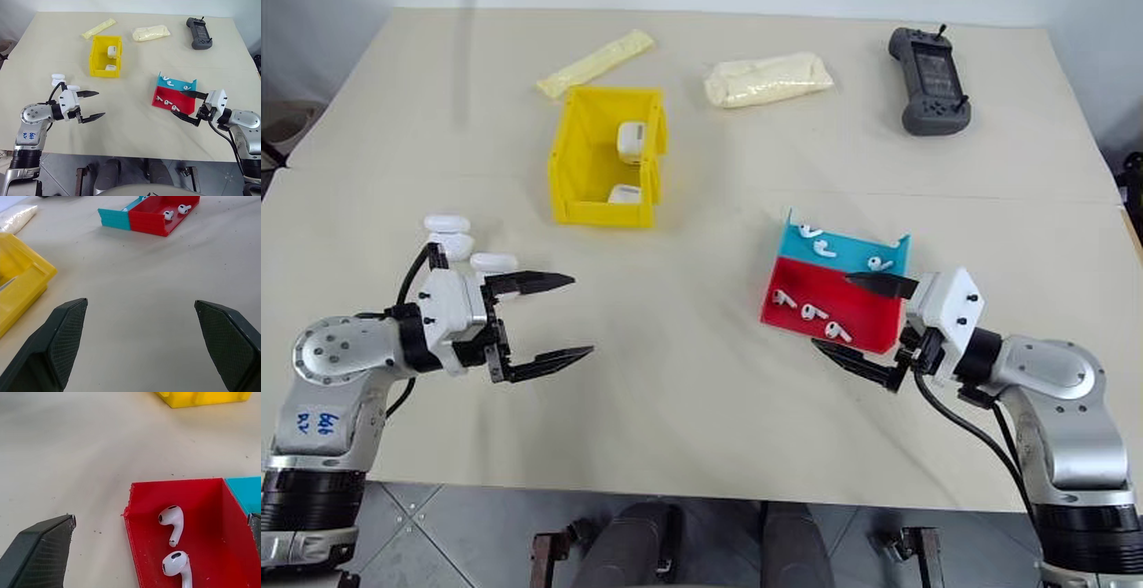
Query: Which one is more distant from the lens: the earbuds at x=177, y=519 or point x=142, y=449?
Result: point x=142, y=449
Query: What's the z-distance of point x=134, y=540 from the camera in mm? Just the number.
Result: 196
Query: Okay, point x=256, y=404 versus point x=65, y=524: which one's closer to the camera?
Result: point x=65, y=524
